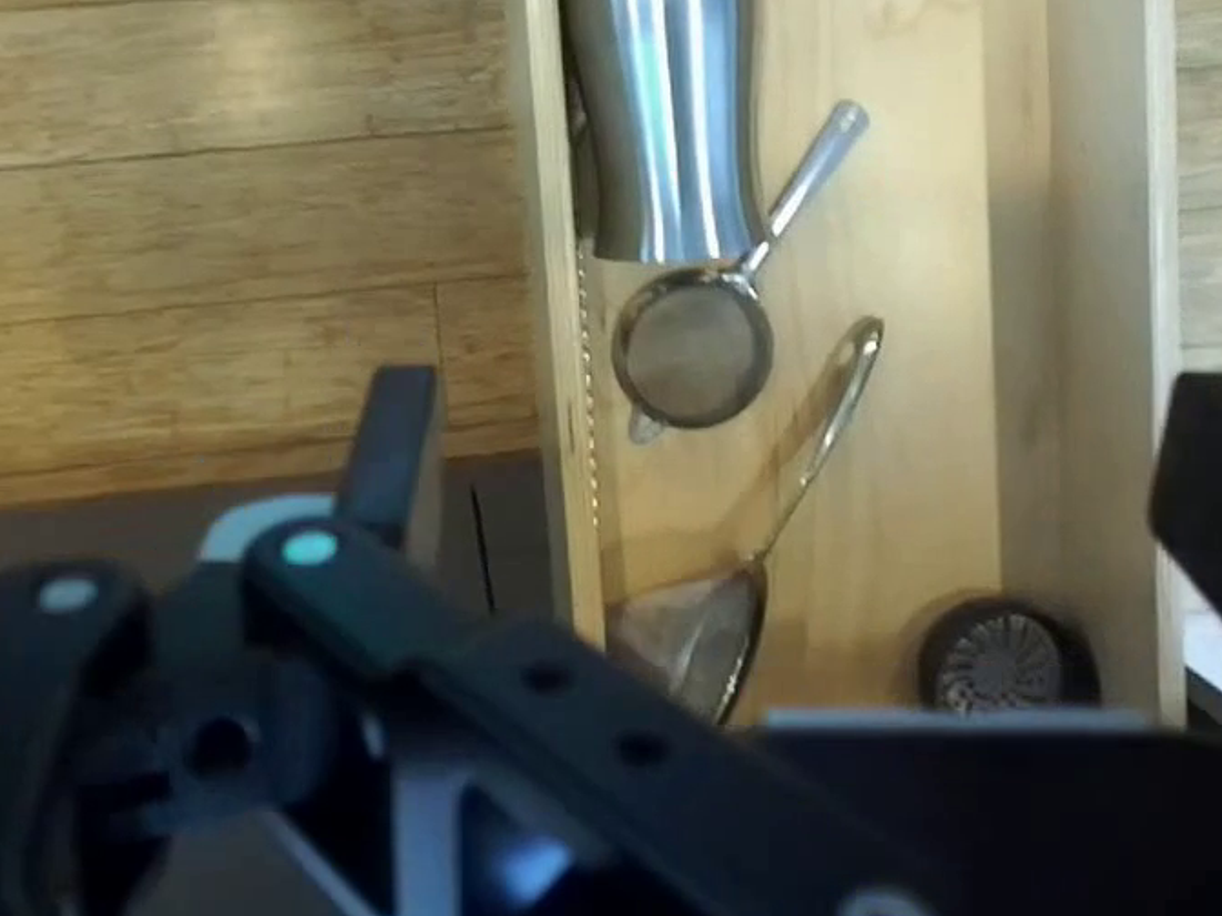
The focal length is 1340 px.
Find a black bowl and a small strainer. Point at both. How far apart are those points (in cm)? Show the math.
Black bowl: pixel (997, 661), depth ≈ 64.9 cm
Small strainer: pixel (692, 352), depth ≈ 62.9 cm
Offset across the image ≈ 21.3 cm
Depth offset = 64.9 - 62.9 = 2.0 cm
Straight-line distance = √(offset across the image² + depth offset²) = √(21.3² + 2.0²) = 21.4 cm
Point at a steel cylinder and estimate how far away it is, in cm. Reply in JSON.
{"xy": [665, 53], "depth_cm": 57.2}
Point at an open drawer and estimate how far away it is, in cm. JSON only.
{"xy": [1109, 221], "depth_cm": 60.5}
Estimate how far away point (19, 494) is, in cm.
132.3
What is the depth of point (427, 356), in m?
1.345
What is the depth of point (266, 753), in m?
0.115
